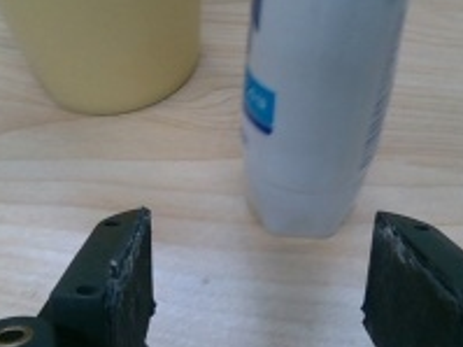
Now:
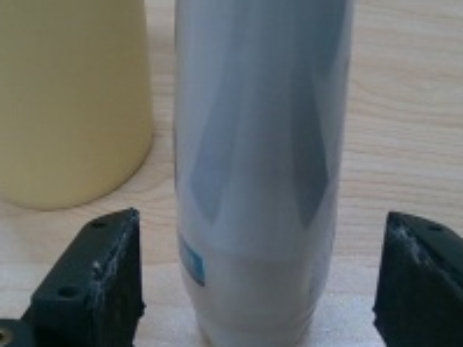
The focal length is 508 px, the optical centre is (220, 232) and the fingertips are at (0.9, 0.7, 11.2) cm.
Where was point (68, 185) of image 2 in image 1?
[120, 94]
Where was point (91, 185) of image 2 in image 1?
[141, 95]
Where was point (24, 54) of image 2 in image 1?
out of view
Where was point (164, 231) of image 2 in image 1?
[213, 133]
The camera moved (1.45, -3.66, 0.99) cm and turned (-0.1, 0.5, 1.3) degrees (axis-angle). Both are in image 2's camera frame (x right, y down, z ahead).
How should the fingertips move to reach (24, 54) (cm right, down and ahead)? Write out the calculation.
Same point in image 1: out of view, so can't triangulate
Estimated depth ≈ 12.8 cm
Right of the camera = (x - centre x) × depth / focal length = (24 - 220) × 12.8 / 508 = -4.9 cm
Down from the camera = (y - centre y) × depth / focal length = (54 - 232) × 12.8 / 508 = -4.5 cm
From the fingertips = (right, down, depth) - fingertips = (-4.9, -4.5, 12.8) - (0.9, 0.7, 11.2) = (-5.8, -5.2, 1.6) cm
Is that point where the fingertips would close? no
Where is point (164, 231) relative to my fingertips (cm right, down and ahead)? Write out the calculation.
Same point in image 1: (213, 133)
Lens distortion: small
With the camera's turn undone = (213, 133) rotated by (0.1, -0.5, -1.3) degrees = (206, 132)
Parallax in y = 132 - 231 = -99 px
Pixels from centre = 132 - 232 = -100 px
Depth = (focal length × move down - pixels from centre × move ahead) / parallax = (508 × (-3.66) - (-100) × 0.99) / (-99) = (-1859.28 - (-99)) / (-99) = -1760.28 / (-99) = 17.8 cm
Right of the camera = (x - centre x) × depth / focal length = (164 - 220) × 17.8 / 508 = -2.0 cm
Down from the camera = (y - centre y) × depth / focal length = (231 - 232) × 17.8 / 508 = 0.0 cm
From the fingertips = (right, down, depth) - fingertips = (-2.0, 0.0, 17.8) - (0.9, 0.7, 11.2) = (-2.9, -0.7, 6.6) cm
Is that point where the fingertips would close? no
